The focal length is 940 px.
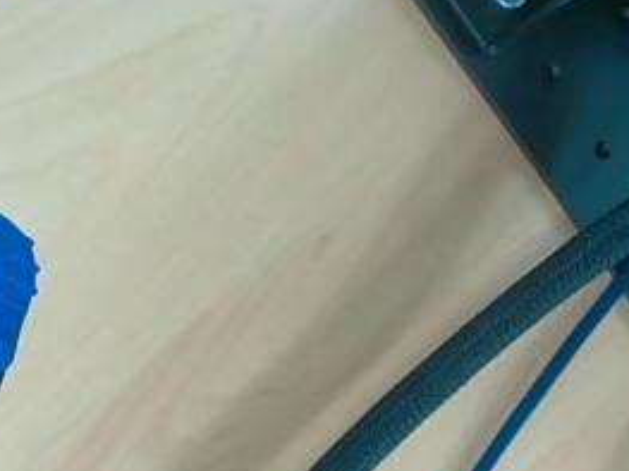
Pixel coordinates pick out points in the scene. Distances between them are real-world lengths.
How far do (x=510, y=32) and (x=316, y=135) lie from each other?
0.07 m

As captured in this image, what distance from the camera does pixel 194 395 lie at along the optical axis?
30.3cm

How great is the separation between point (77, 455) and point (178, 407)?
3.5cm

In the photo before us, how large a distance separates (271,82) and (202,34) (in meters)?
0.03

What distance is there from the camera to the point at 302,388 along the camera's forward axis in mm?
308

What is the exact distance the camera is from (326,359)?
0.31 metres

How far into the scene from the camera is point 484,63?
294mm

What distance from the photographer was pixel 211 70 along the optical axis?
289 mm

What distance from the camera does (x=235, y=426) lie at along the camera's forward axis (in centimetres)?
30.6

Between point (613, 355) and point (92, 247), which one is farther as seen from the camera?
point (613, 355)

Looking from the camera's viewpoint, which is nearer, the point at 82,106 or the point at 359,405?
the point at 82,106

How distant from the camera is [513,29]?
0.931 ft

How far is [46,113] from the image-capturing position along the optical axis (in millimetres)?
283

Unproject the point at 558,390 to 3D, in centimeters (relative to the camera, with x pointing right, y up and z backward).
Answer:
(8.3, -5.3, -32.1)

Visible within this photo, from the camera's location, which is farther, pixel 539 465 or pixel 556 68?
pixel 539 465

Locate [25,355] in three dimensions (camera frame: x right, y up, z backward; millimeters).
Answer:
(-90, -37, -293)

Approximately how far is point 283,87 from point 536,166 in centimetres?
8.7

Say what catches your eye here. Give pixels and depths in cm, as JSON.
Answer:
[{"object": "light wood panel", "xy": [261, 228], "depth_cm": 29.9}]
